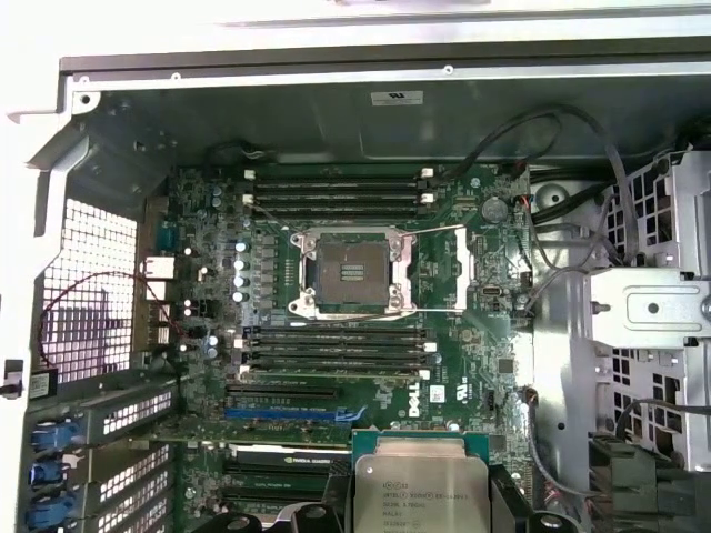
The camera's distance to the point at (250, 19) comes out to 39cm.
The picture puts the point at (129, 133) at a depth of 27cm.
Weighing the point at (291, 245) against the point at (642, 474) for camera distance, the nearer is the point at (642, 474).
The point at (611, 184) has a depth from the camera of 34cm.
The camera sees the point at (327, 452) at a depth of 27cm.
The distance between the lens and the point at (64, 268) is 26cm.
Straight-line distance, the point at (291, 245) to the point at (642, 474): 28cm.
